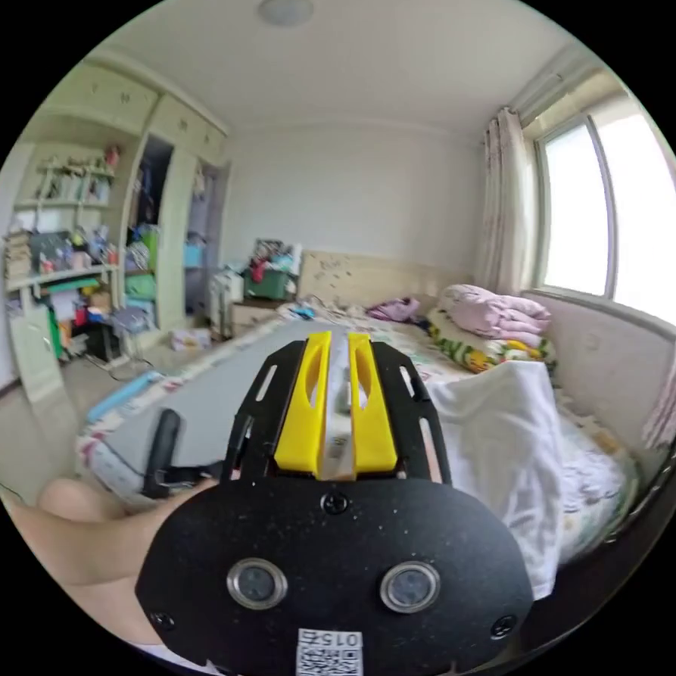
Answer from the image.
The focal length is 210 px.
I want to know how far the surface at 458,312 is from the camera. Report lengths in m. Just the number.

1.32

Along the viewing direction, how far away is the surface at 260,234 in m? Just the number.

2.36

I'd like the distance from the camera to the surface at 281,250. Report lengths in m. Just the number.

2.39

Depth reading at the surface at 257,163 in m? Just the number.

2.11

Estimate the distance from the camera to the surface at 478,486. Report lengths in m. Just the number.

0.18

